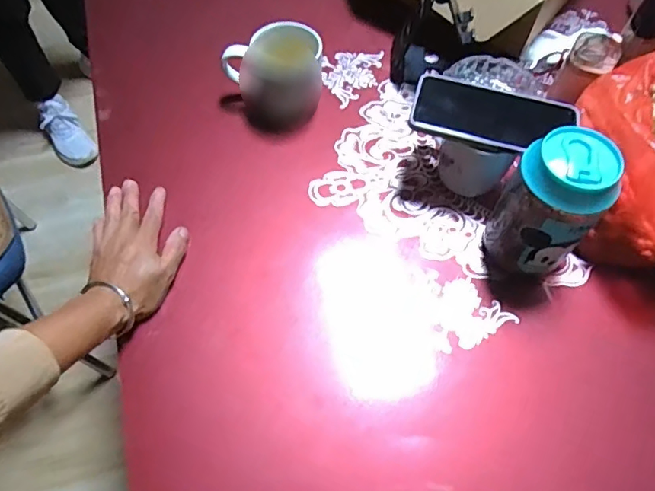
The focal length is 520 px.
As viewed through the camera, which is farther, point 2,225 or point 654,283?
point 2,225

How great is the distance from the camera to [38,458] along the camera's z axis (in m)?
1.154

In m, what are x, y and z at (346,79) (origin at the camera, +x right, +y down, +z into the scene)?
(0.025, -0.213, 0.663)

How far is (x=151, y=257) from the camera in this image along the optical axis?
49.4 centimetres

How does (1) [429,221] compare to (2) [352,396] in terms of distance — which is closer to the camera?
(2) [352,396]

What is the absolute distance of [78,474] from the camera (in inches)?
46.97

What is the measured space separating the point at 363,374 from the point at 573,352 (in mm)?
203

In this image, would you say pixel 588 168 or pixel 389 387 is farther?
pixel 389 387

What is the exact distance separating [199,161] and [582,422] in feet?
1.559

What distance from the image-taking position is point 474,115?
514 mm

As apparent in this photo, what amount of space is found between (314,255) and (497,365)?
205 millimetres

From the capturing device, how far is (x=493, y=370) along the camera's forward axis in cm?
48.1

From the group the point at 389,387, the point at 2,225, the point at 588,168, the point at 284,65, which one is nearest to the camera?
the point at 588,168

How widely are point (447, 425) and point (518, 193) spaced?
224mm

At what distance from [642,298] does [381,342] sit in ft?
0.886

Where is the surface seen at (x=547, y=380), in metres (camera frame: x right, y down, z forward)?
(0.204, 0.125, 0.477)

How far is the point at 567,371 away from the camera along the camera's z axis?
0.481m

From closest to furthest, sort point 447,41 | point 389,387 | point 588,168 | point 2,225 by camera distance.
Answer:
point 588,168 < point 389,387 < point 447,41 < point 2,225

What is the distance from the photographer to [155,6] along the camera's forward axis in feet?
2.393

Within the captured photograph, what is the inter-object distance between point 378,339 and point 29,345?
289 mm

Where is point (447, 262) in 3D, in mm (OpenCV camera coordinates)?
(124, 17, 533)

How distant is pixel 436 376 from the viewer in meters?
0.478

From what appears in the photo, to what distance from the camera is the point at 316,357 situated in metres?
0.472
